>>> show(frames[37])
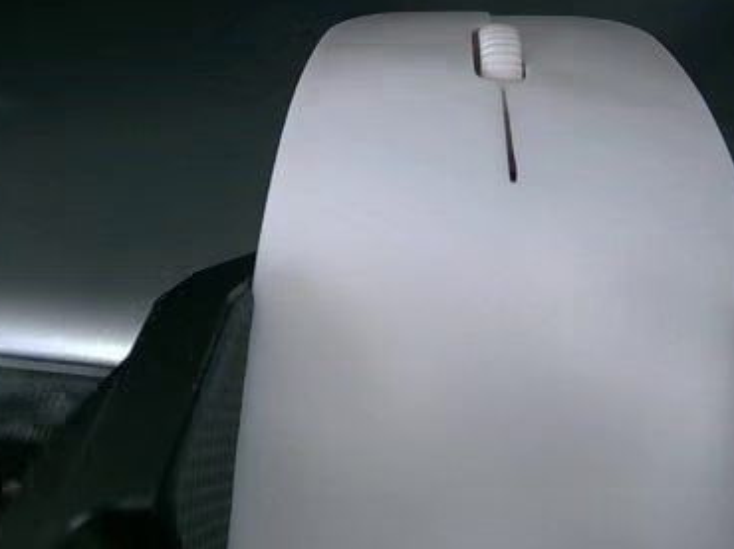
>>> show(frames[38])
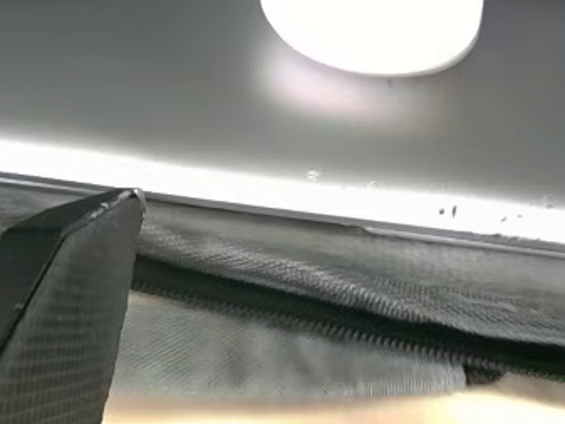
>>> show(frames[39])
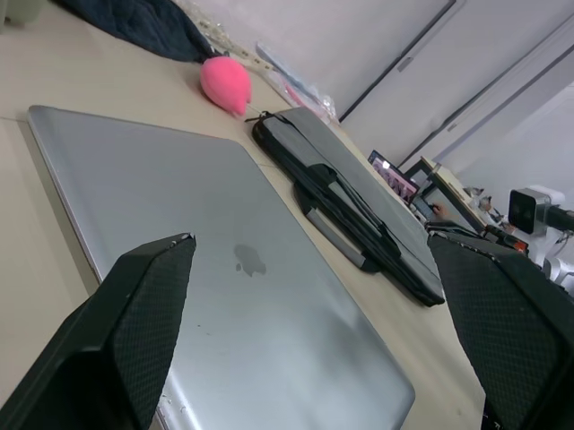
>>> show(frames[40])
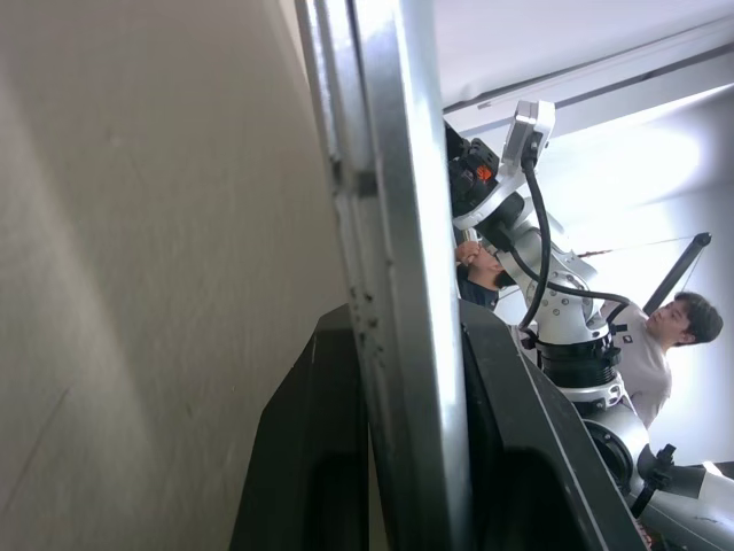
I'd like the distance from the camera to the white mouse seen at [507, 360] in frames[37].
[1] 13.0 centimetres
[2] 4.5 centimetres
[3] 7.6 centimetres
3
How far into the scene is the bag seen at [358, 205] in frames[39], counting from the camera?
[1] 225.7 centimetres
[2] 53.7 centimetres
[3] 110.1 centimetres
2
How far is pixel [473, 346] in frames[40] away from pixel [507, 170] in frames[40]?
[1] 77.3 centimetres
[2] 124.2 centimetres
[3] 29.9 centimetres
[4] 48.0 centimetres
3
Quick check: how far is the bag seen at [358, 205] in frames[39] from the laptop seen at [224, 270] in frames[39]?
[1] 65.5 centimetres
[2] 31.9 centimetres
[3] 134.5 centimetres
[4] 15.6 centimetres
2
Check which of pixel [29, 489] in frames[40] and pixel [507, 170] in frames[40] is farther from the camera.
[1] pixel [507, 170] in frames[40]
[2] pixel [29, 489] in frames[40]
1
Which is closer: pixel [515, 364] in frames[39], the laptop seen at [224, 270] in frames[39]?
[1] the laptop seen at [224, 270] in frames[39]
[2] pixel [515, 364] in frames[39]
2
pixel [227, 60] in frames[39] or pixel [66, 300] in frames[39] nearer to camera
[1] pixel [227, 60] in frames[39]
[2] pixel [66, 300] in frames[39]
2
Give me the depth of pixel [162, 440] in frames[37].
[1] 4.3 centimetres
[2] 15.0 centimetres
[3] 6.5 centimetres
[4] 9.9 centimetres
3
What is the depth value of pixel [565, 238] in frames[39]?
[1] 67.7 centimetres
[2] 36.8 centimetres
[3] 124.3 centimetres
2
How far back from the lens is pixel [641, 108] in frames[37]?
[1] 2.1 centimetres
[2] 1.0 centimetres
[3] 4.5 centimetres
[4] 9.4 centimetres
4
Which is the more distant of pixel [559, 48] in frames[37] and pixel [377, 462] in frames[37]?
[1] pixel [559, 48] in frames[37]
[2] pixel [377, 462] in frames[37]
1
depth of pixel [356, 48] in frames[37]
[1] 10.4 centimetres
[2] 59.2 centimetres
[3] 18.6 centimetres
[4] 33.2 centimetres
1
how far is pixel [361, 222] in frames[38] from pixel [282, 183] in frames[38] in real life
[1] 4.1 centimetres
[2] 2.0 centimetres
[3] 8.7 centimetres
2
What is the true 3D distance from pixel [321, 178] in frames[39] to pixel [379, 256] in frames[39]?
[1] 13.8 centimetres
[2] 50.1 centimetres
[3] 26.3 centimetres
1
